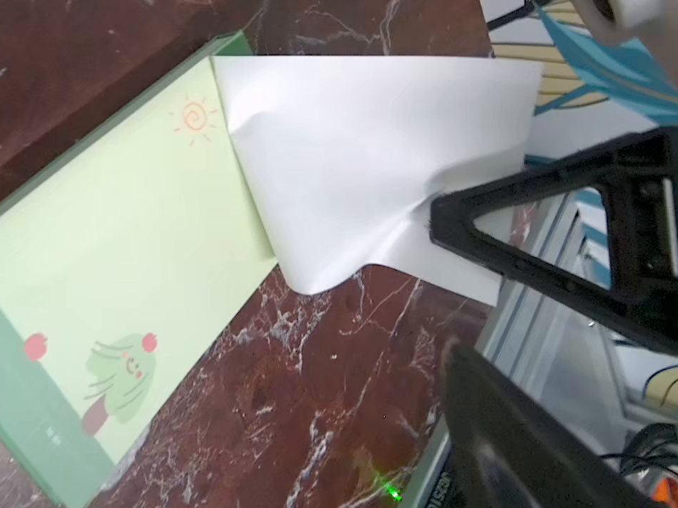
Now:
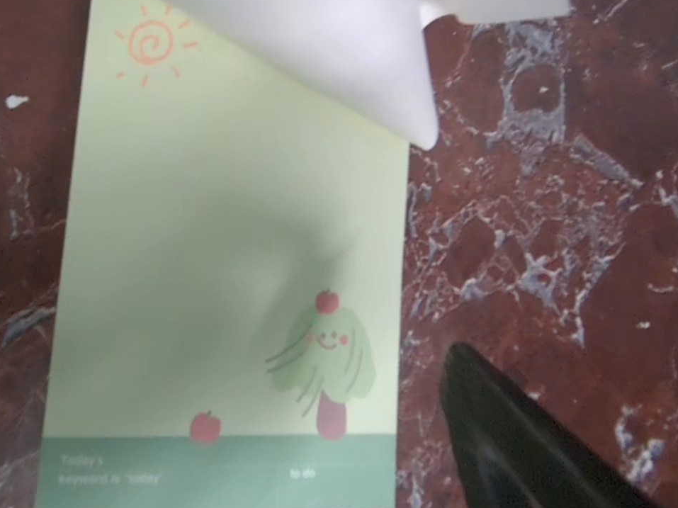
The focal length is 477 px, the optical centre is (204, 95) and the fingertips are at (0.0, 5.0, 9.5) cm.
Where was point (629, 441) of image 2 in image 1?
[316, 434]
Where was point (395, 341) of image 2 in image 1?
[176, 382]
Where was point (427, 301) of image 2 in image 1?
[216, 345]
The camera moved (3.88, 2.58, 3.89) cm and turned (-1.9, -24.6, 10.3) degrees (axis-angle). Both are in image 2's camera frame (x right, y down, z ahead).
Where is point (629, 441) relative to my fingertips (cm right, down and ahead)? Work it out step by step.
Same point in image 1: (316, 434)
Lens distortion: small, but non-square pixels can throw off triangulation
Depth ≈ 15.8 cm
Right of the camera ≈ 14.1 cm
Down from the camera ≈ 10.8 cm
Offset = (right, down, depth) - fingertips = (14.1, 10.8, 15.8) - (0.0, 5.0, 9.5) = (14.1, 5.8, 6.3) cm
Between the fingers? no
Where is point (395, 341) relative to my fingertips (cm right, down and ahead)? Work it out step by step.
Same point in image 1: (176, 382)
Lens distortion: small, but non-square pixels can throw off triangulation
Depth ≈ 12.6 cm
Right of the camera ≈ 5.1 cm
Down from the camera ≈ 6.1 cm
Offset = (right, down, depth) - fingertips = (5.1, 6.1, 12.6) - (0.0, 5.0, 9.5) = (5.1, 1.1, 3.1) cm
Between the fingers? no
